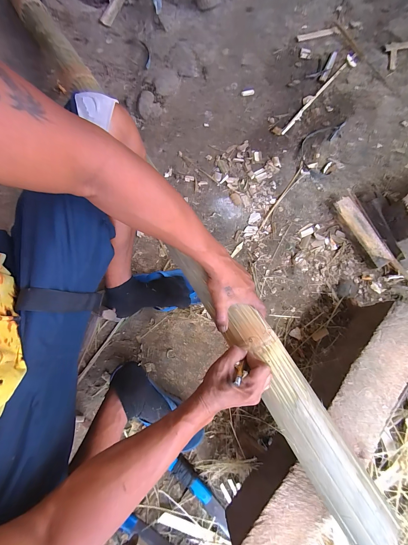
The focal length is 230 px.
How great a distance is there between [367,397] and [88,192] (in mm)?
595

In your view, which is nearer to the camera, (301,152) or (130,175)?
(130,175)

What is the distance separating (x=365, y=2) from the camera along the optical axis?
1.052 m

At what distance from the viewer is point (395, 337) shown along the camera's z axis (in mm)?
493

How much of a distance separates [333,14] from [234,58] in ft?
1.921

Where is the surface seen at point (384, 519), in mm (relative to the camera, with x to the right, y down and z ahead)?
(268, 367, 330)

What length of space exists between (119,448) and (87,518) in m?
0.070

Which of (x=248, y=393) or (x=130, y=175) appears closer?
(x=130, y=175)

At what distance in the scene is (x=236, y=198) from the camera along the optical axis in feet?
2.401

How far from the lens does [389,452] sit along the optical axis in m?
0.542

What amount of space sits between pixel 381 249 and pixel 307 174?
1.050 ft

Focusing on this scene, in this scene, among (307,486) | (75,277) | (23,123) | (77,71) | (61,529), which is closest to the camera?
(23,123)

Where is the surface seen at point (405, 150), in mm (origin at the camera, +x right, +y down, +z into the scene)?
(667, -401, 786)

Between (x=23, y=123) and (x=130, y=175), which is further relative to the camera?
(x=130, y=175)

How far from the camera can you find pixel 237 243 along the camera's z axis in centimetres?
71.2

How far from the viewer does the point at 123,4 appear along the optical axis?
91.4 cm

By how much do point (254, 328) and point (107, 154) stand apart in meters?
0.336

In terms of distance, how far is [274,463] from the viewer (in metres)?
0.465

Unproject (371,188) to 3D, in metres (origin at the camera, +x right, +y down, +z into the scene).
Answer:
(0.541, -0.267, 0.760)

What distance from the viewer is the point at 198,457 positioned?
54.1 centimetres

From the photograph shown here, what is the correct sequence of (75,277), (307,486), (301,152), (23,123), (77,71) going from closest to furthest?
(23,123), (75,277), (307,486), (77,71), (301,152)

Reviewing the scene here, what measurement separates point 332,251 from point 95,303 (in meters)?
0.668

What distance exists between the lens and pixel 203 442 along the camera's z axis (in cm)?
54.7
